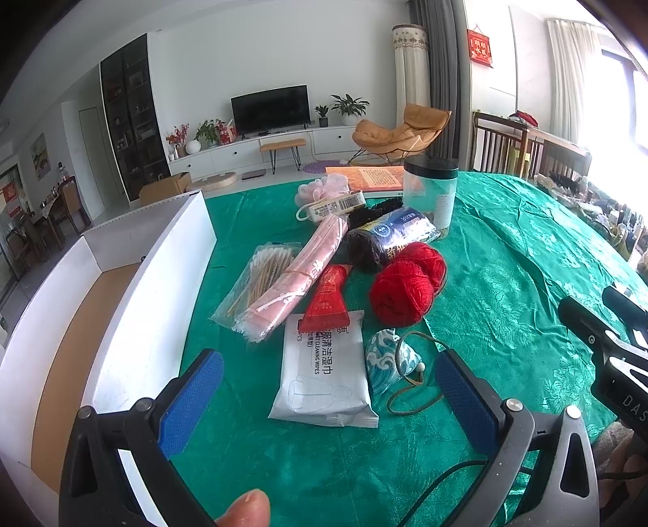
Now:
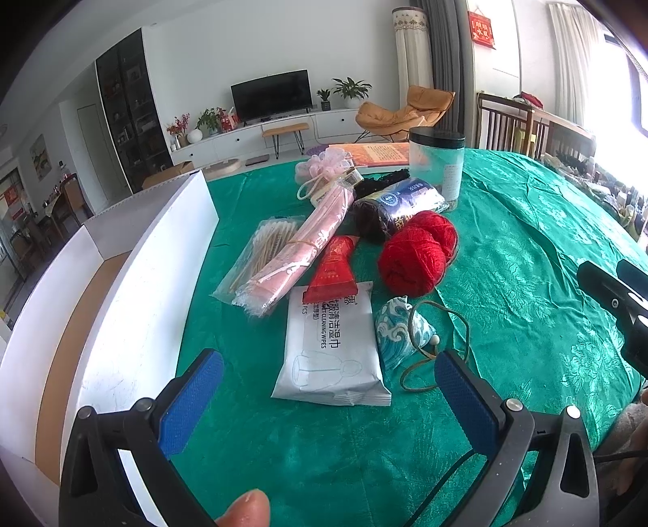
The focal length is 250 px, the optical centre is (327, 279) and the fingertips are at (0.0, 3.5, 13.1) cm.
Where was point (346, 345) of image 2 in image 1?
[337, 372]
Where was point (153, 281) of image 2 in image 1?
[155, 304]
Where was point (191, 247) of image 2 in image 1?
[190, 268]
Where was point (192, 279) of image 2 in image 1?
[191, 300]
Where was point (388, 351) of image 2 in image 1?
[376, 378]
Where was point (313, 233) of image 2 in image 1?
[308, 263]
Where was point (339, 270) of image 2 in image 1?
[333, 302]
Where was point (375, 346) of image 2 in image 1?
[364, 373]
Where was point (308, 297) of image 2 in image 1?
[303, 326]
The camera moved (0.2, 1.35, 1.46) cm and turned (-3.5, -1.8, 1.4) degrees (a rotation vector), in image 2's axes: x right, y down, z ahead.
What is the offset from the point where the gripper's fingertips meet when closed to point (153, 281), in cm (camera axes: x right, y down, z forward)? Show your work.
Same point in image 1: (155, 304)
Lens distortion: large, but it mostly cancels out here
With the camera's turn undone = (155, 304) rotated by (3.5, 1.8, -1.4) degrees = (168, 292)
Disparity in x = 168 - 153 = 15 px
Pixels from centre = 168 - 327 = -159 px
Depth = (focal length * move right - pixels from centre * move ahead) / disparity = (250 * 0.2 - (-159) * 1.46) / 15 = (50 - (-232.14)) / 15 = 282.14 / 15 = 18.8 cm
Right of the camera ≈ -16.0 cm
Down from the camera ≈ 0.3 cm
From the fingertips = (right, down, depth) - fingertips = (-16.0, 0.3, 18.8) - (0.0, 3.5, 13.1) = (-16.0, -3.2, 5.7) cm
Between the fingers? no
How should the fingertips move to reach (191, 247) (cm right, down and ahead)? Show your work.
Same point in image 1: (190, 268)
Lens distortion: too large to triangulate
Depth by eye ≈ 28.3 cm
Right of the camera ≈ -17.3 cm
Down from the camera ≈ -4.1 cm
From the fingertips = (right, down, depth) - fingertips = (-17.3, -4.1, 28.3) - (0.0, 3.5, 13.1) = (-17.3, -7.6, 15.2) cm
Between the fingers? no
